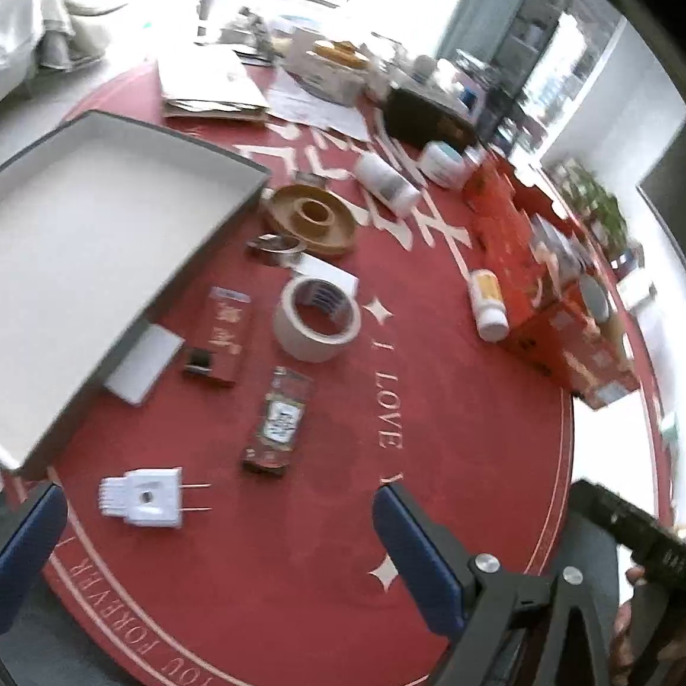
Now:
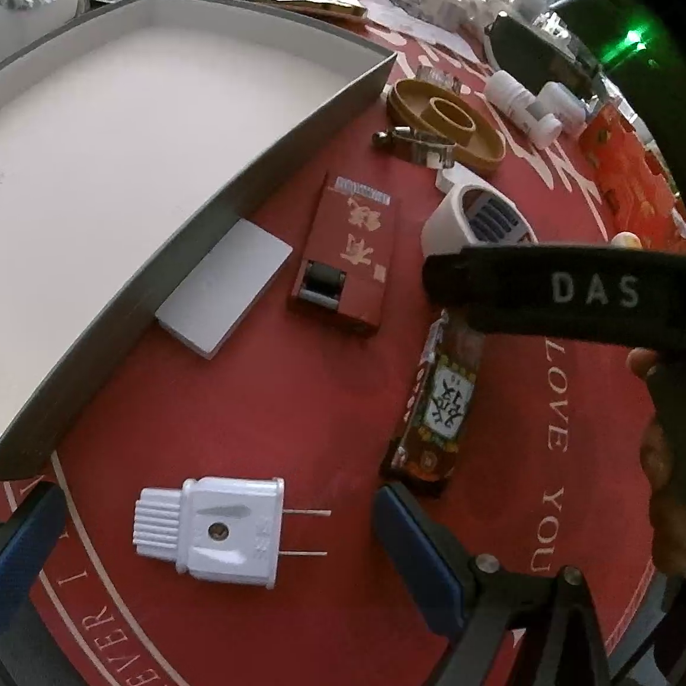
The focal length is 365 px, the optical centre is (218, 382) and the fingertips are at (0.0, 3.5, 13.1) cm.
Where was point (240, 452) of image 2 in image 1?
[157, 456]
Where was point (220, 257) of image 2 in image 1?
[139, 350]
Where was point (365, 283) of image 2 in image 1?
[227, 357]
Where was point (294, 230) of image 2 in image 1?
[186, 326]
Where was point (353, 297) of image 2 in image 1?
[219, 366]
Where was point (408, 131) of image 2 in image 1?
[272, 238]
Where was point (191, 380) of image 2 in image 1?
[127, 419]
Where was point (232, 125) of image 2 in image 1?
[150, 248]
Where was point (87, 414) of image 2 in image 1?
[70, 441]
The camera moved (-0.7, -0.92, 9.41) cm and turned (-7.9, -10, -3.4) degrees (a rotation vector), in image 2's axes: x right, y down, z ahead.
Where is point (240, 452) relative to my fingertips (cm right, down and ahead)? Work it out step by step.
Same point in image 1: (157, 456)
Lens distortion: small
With the camera's turn undone = (157, 456) rotated by (7.9, 10, 3.4) degrees = (219, 402)
Disparity in y = 402 - 452 = -50 px
Pixels from centre = 402 - 382 = 20 px
Depth = (focal length * move down - pixels from centre * move ahead) / disparity = (365 * (-0.92) - 20 * 9.41) / (-50) = (-335.8 - 188.2) / (-50) = -524 / (-50) = 10.5 cm
Right of the camera = (x - centre x) * depth / focal length = (240 - 218) * 10.5 / 365 = 0.6 cm
Down from the camera = (y - centre y) * depth / focal length = (452 - 382) * 10.5 / 365 = 2.0 cm
Offset = (right, down, depth) - fingertips = (0.6, 2.0, 10.5) - (0.0, 3.5, 13.1) = (0.6, -1.5, -2.6) cm
Between the fingers? no
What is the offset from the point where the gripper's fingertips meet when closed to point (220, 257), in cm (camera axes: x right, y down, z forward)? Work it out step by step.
Same point in image 1: (139, 350)
Lens distortion: small
With the camera's turn undone = (139, 350) rotated by (7.9, 10, 3.4) degrees = (206, 297)
Disparity in y = 297 - 257 = 40 px
Pixels from centre = 297 - 382 = -85 px
Depth = (focal length * move down - pixels from centre * move ahead) / disparity = (365 * (-0.92) - (-85) * 9.41) / 40 = (-335.8 - (-799.85)) / 40 = 464.05 / 40 = 11.6 cm
Right of the camera: about 0.1 cm
Down from the camera: about -4.2 cm
Offset = (right, down, depth) - fingertips = (0.1, -4.2, 11.6) - (0.0, 3.5, 13.1) = (0.1, -7.7, -1.5) cm
Between the fingers? no
